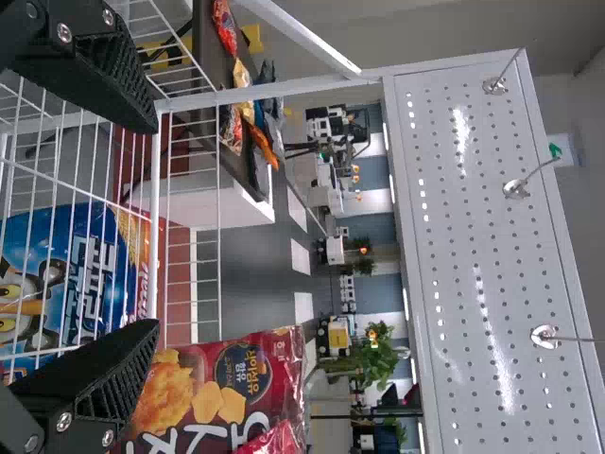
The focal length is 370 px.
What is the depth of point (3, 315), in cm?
43.0
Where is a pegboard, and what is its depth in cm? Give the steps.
Position in the image: (511, 396)
Endpoints: (420, 275), (559, 255)
Size in pixels = √((559 - 420)² + (275 - 255)²) = 140 px
True size ≈ 16.2 cm
Distance = focal length × true size / size in pixels = 370 × 16.2 / 140 = 42.8 cm
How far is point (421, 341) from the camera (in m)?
0.437
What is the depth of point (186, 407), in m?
0.384
